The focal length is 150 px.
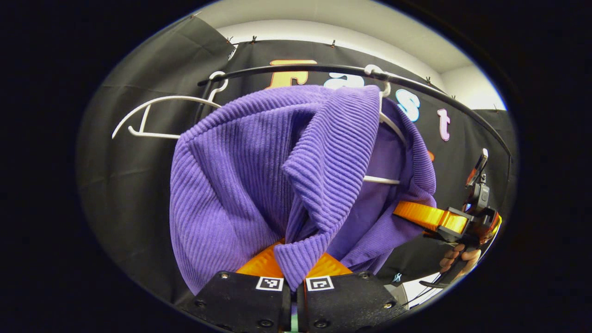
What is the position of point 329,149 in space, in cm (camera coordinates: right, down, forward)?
(2.0, -1.3, 8.7)

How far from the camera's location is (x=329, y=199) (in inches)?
3.21

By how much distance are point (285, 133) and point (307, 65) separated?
0.605ft

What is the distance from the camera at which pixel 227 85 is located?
672 millimetres

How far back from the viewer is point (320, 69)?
179 millimetres

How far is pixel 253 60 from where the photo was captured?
650 mm

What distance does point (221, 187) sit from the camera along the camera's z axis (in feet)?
0.31

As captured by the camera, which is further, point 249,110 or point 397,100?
point 397,100

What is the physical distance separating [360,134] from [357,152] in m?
0.01

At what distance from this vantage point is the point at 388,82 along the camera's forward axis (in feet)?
0.49

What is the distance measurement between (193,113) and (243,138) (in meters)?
0.73

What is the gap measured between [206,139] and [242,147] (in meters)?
0.03

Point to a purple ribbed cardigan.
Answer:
[258,166]

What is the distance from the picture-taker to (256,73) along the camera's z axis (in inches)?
8.59

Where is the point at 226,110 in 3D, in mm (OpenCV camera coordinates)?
(-48, -45, 86)

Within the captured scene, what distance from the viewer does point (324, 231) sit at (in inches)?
3.12

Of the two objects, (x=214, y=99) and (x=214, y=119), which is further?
(x=214, y=99)

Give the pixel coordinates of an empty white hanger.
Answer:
[152, 116]

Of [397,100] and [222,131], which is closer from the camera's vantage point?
[222,131]

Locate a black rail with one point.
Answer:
[417, 85]
